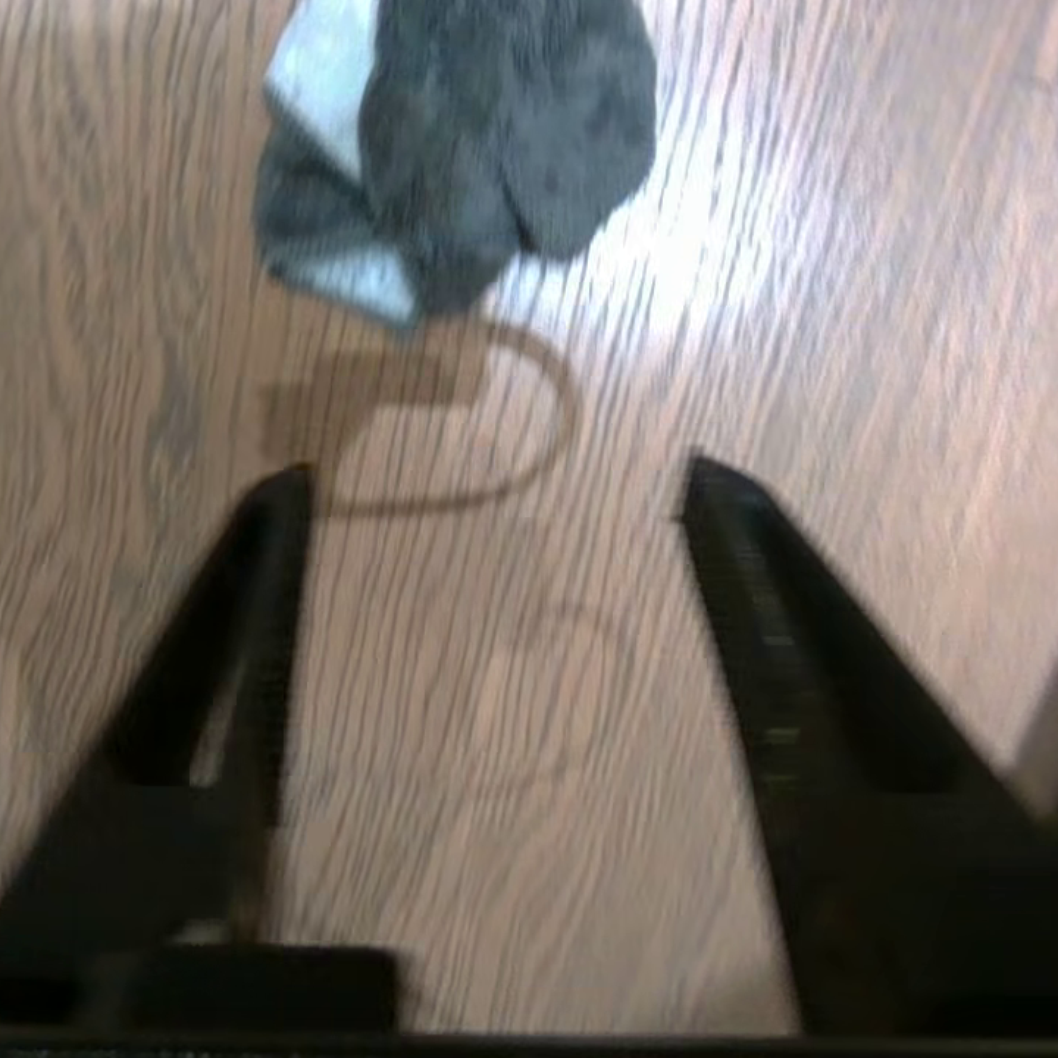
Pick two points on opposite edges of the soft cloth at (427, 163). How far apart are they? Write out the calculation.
Real span ≈ 12.9 cm
Opposite edges: (262, 163), (651, 163)
Apparent span = 651 − 262 = 389 px
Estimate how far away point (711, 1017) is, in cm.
47.1
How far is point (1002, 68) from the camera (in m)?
0.321
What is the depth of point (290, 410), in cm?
35.7
